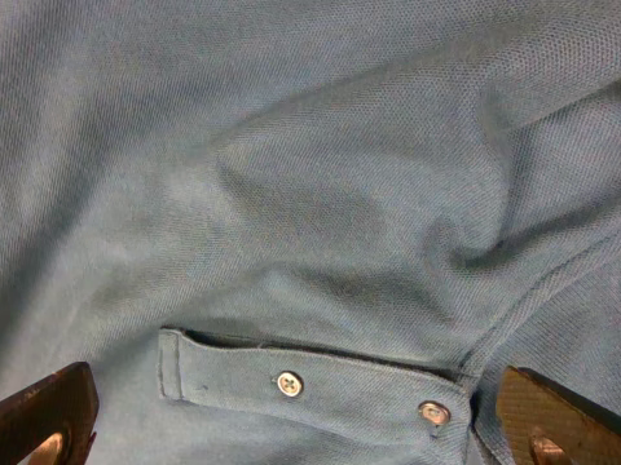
The distance from the fingertips to the button placket at pixel (313, 393) is 10.1 centimetres.
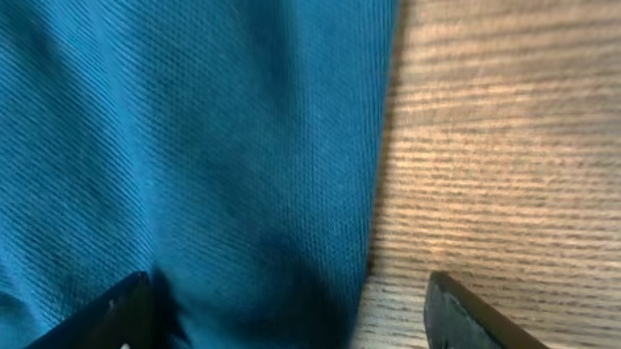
The distance from the fingertips to the teal shirt at pixel (134, 102) is 5.5 centimetres.
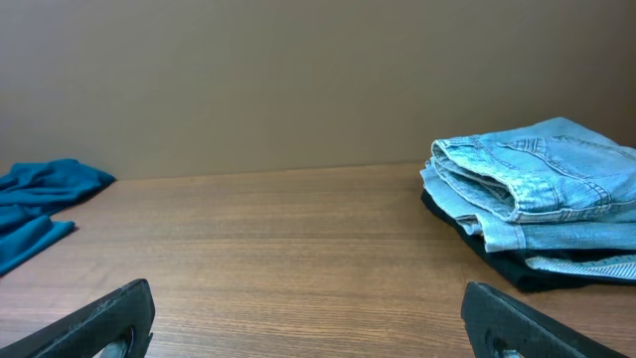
The distance from the fingertips to the black garment at pixel (517, 270) is 28.5 centimetres.
